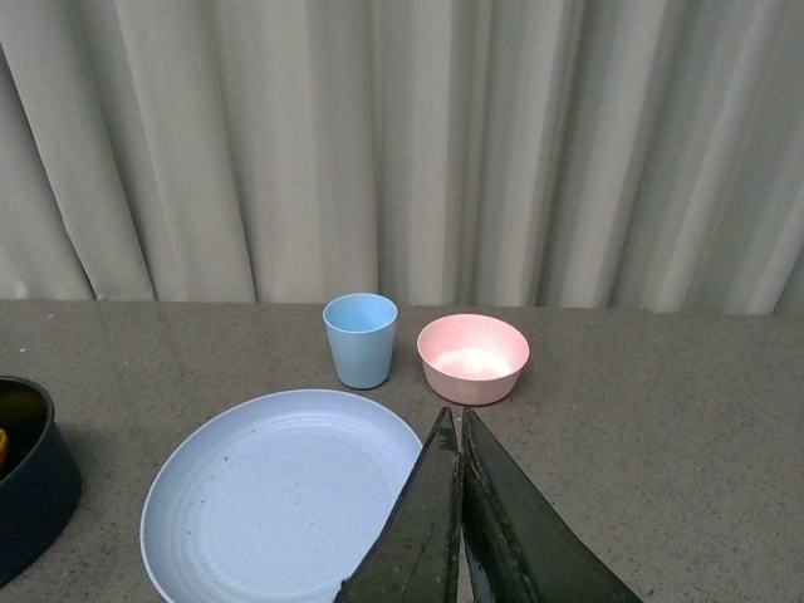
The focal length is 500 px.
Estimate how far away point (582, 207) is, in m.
0.645
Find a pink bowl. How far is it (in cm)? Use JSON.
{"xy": [474, 358], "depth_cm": 58.2}
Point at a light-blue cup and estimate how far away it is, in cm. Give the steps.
Pixel: (361, 341)
Edge pixels: (329, 341), (393, 341)
Apparent span = 393 − 329 = 64 px
True span ≈ 6.5 cm
Distance from the camera = focal length × true span / apparent span = 500 × 6.5 / 64 = 50.8 cm
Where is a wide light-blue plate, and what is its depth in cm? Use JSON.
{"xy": [283, 496], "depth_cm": 41.2}
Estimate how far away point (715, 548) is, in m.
0.380
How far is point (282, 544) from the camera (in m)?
0.376
